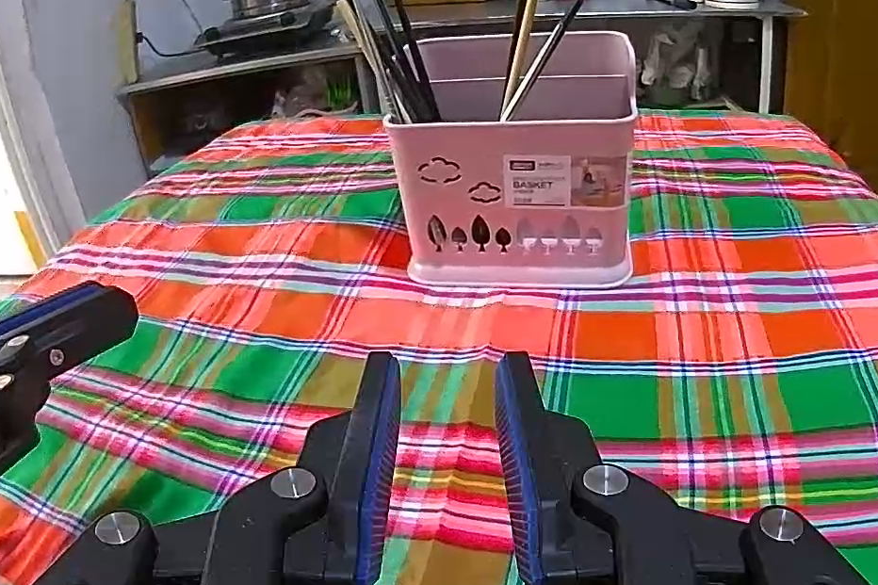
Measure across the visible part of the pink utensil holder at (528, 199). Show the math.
Real size ≈ 13.8 cm
Edges: (394, 160), (630, 158)
Size in the image = √((630 − 394)² + (160 − 158)²) = 236 px
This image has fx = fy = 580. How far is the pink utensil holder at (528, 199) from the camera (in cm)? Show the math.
Distance from the camera = focal length × real size / size in the image = 580 × 13.8 / 236 = 33.9 cm
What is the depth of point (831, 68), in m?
1.352
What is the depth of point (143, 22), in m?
1.494
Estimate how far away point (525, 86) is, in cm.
31.4
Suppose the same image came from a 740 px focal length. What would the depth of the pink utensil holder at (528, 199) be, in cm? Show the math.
Distance from the camera = focal length × real size / size in the image = 740 × 13.8 / 236 = 43.3 cm
